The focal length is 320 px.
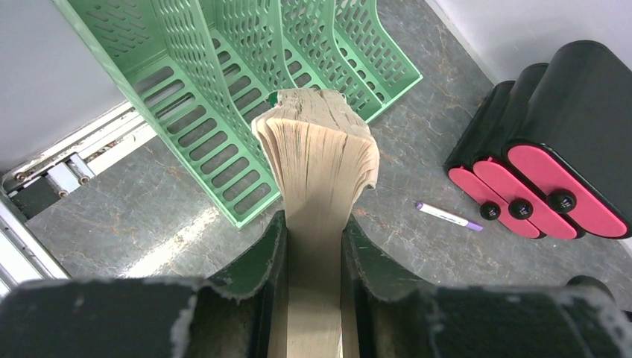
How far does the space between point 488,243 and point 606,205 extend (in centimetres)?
18.6

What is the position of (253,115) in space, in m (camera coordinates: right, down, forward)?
(-0.098, -0.093, 0.467)

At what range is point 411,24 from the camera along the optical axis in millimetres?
577

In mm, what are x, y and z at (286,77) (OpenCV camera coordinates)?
(-43, -127, 400)

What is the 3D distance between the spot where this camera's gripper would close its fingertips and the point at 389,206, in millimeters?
371

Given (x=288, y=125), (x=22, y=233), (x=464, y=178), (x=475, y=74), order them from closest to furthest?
(x=288, y=125)
(x=22, y=233)
(x=464, y=178)
(x=475, y=74)

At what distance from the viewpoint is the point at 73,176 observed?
16.27 inches

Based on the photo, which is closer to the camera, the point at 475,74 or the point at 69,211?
the point at 69,211

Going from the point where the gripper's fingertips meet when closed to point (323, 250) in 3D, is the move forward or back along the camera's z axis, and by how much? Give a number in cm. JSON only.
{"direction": "back", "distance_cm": 2.7}

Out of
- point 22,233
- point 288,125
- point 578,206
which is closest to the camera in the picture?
point 288,125

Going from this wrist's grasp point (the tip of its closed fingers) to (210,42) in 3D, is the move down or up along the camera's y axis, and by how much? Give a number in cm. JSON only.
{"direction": "up", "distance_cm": 14.1}

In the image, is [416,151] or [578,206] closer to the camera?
[578,206]

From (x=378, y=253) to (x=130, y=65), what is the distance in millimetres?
448

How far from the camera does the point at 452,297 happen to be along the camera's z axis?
1.35 inches

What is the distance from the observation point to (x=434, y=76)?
57.0 cm

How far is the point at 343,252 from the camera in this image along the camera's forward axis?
0.373 ft

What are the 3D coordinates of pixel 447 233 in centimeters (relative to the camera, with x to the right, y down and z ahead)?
(20.5, 8.7, 52.2)

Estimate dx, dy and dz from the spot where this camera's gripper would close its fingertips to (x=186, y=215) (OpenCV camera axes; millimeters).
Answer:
(-176, 28, 276)

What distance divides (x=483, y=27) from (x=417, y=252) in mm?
418

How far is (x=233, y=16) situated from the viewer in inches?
15.92

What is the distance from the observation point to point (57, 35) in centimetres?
30.8

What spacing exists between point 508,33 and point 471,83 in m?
0.098

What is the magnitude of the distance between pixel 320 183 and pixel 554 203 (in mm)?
409

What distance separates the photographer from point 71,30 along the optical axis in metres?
0.314

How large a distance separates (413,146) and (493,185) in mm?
134

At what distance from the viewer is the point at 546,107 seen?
396mm
